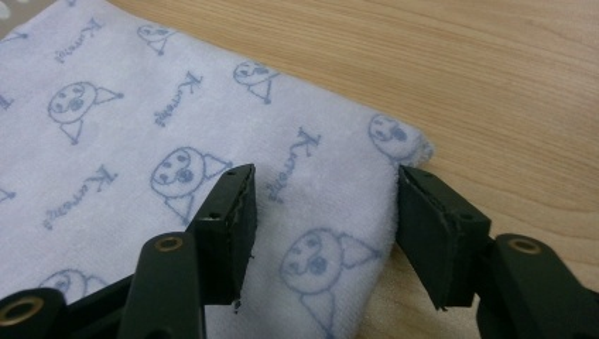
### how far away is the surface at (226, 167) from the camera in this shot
Estimated at 10.5 centimetres.

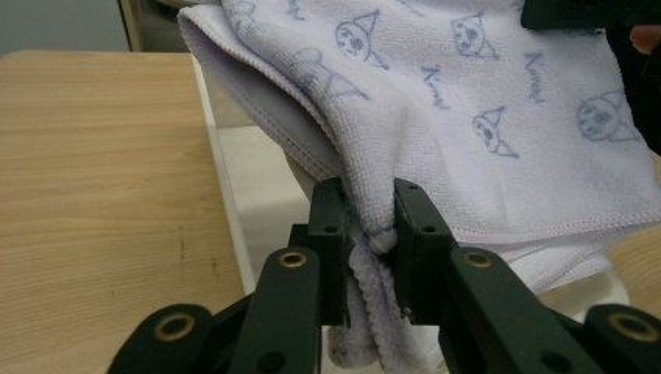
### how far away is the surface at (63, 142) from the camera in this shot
Estimated at 29.0 centimetres.

